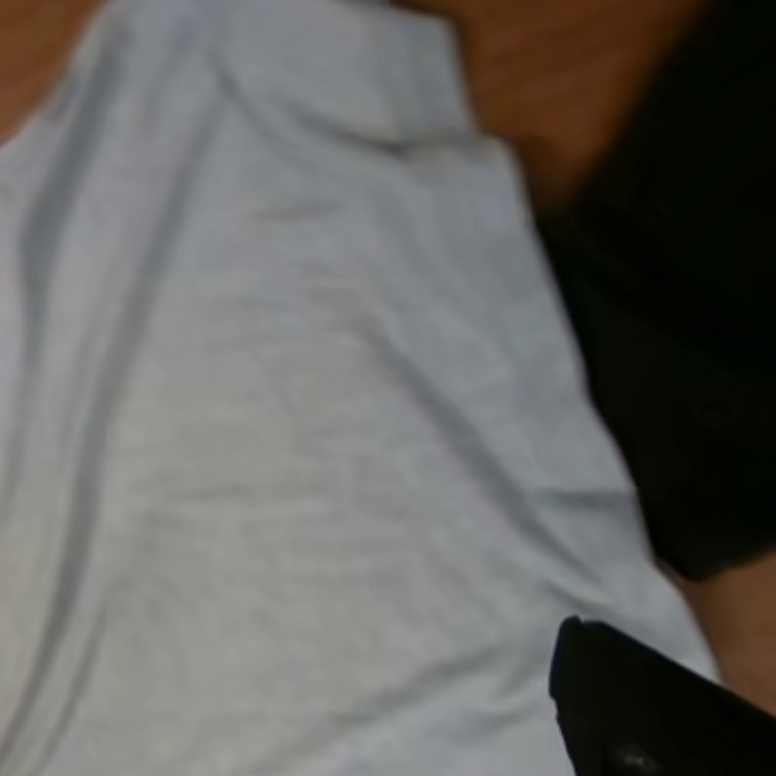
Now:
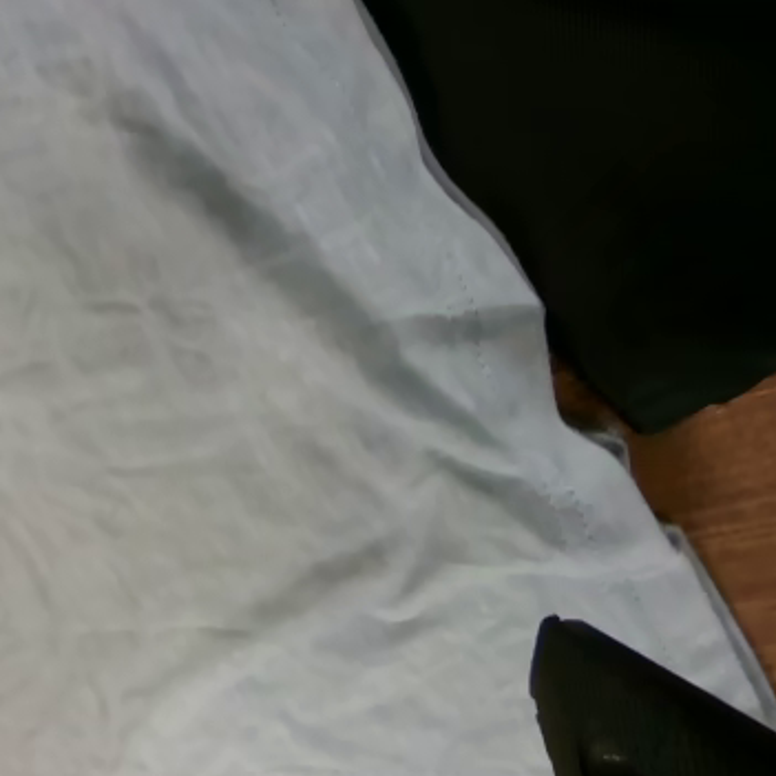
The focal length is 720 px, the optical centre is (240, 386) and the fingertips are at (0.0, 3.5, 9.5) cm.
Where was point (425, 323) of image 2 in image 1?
[554, 495]
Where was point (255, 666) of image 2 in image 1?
[368, 748]
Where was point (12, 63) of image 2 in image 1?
[285, 283]
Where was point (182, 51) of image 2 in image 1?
[416, 301]
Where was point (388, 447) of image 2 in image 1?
[512, 576]
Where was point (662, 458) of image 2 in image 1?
[707, 600]
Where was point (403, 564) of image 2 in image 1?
[510, 666]
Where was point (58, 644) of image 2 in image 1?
[187, 723]
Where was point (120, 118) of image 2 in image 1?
[359, 331]
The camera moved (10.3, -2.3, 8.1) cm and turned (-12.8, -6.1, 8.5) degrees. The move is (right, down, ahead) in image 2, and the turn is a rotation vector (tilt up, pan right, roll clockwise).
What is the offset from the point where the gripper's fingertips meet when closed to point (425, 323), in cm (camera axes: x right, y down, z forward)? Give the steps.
In image 1: (554, 495)
Lens distortion: small
With the camera's turn undone = (554, 495) rotated by (12.8, 6.1, -8.5) degrees = (651, 279)
Shift in x = 651 - 425 = 226 px
Pixels from centre = 651 - 240 = 411 px
Depth = (focal length · move right - pixels from centre · move ahead) / shift = (720 · 10.3 - 411 · 8.1) / 226 = (7416 - 3329.1) / 226 = 4086.9 / 226 = 18.1 cm
Right of the camera = (x - centre x) · depth / focal length = (425 - 240) · 18.1 / 720 = 4.7 cm
Down from the camera = (y - centre y) · depth / focal length = (323 - 386) · 18.1 / 720 = -1.6 cm
From the fingertips = (right, down, depth) - fingertips = (4.7, -1.6, 18.1) - (0.0, 3.5, 9.5) = (4.7, -5.1, 8.6) cm
Is that point where the fingertips would close? no
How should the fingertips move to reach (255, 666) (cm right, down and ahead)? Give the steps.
In image 1: (368, 748)
Lens distortion: small
With the camera's turn undone = (368, 748) rotated by (12.8, 6.1, -8.5) degrees = (474, 545)
Shift in x = 474 - 255 = 219 px
Pixels from centre = 474 - 240 = 234 px
Depth = (focal length · move right - pixels from centre · move ahead) / shift = (720 · 10.3 - 234 · 8.1) / 219 = (7416 - 1895.4) / 219 = 5520.6 / 219 = 25.2 cm
Right of the camera = (x - centre x) · depth / focal length = (255 - 240) · 25.2 / 720 = 0.5 cm
Down from the camera = (y - centre y) · depth / focal length = (666 - 386) · 25.2 / 720 = 9.8 cm
From the fingertips = (right, down, depth) - fingertips = (0.5, 9.8, 25.2) - (0.0, 3.5, 9.5) = (0.5, 6.3, 15.7) cm
Is that point where the fingertips would close? no
